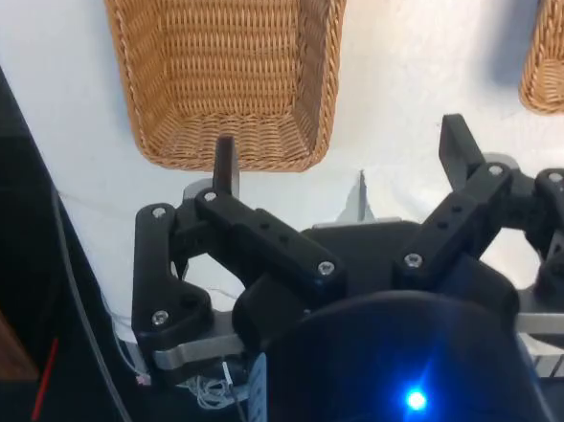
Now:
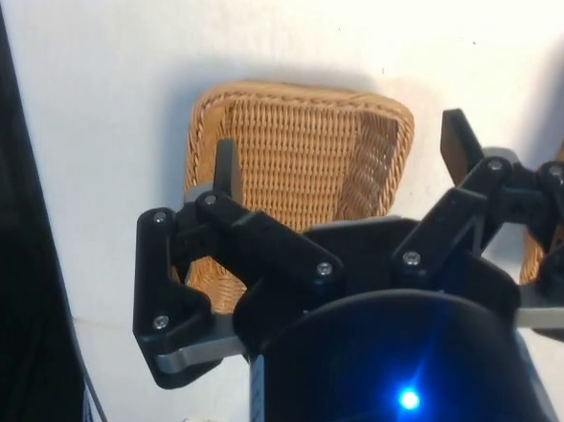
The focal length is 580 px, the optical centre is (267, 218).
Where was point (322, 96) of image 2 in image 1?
out of view
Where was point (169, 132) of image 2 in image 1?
out of view
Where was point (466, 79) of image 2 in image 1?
out of view
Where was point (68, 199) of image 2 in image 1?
[9, 33]
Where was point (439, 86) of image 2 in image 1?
out of view
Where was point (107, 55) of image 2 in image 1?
out of view
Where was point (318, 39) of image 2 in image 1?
out of view
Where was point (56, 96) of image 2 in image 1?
out of view
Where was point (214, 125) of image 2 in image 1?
out of view
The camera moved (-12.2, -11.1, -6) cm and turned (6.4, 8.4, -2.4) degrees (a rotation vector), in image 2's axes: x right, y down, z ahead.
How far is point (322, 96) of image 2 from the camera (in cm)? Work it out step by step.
Same point in image 1: out of view, so can't triangulate
Estimated depth ≈ 49.3 cm
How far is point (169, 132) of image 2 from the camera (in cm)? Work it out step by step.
Same point in image 1: out of view, so can't triangulate
Estimated depth ≈ 56.7 cm
